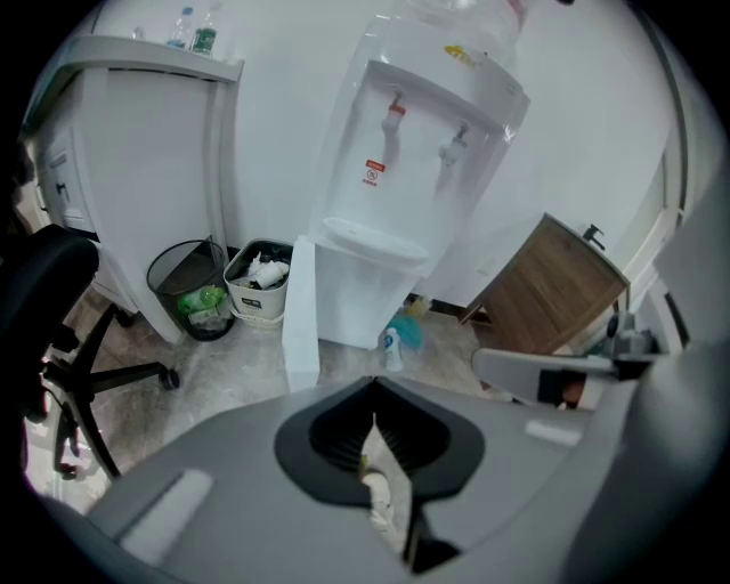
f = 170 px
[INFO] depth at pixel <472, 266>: 0.706 metres
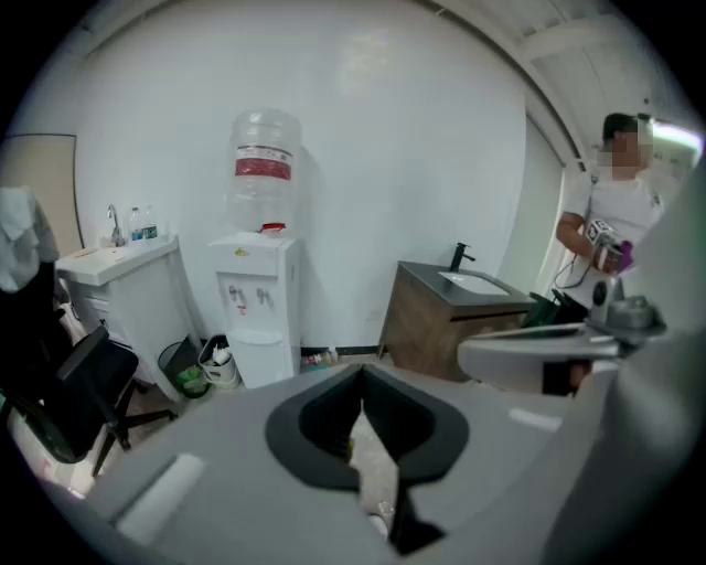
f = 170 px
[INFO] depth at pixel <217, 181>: 0.561 metres
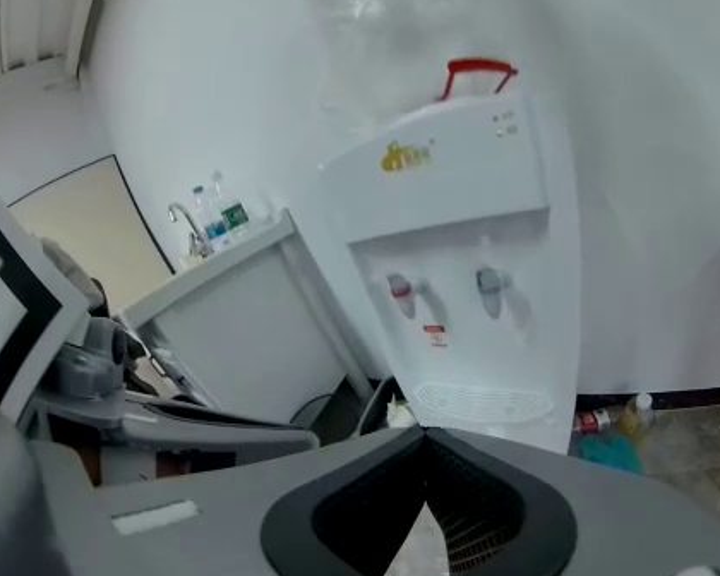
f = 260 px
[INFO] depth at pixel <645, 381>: 0.382 metres
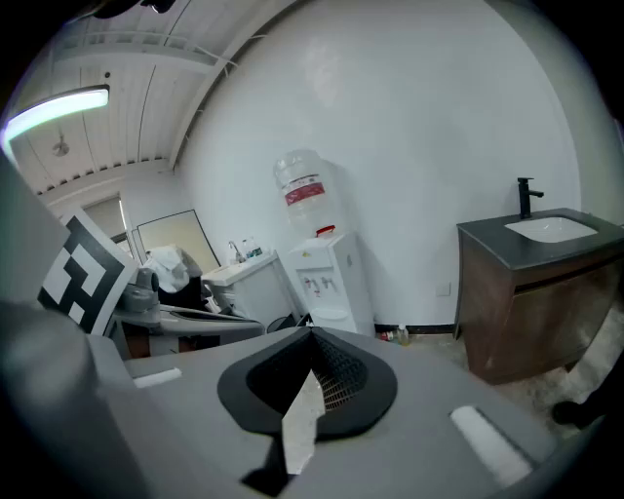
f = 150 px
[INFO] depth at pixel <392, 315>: 0.889 metres
